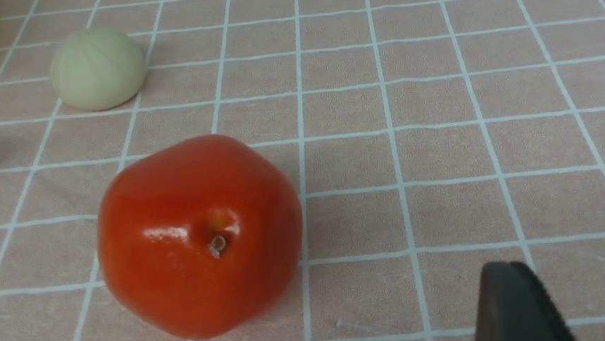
The distance from the camera to the red fruit at (198, 234) comes out to 22.1 cm.
Point (183, 62) lies at a distance from the red fruit at (198, 234) of about 21.1 cm.
The distance separating point (492, 67) and point (247, 24) is roughly 16.5 cm.
From where the picture was taken, point (247, 24) is about 43.0 cm away.
distance from point (229, 104) to point (428, 104) is roughly 11.6 cm
The estimated depth of point (400, 74) from the camera is 37.9 cm.
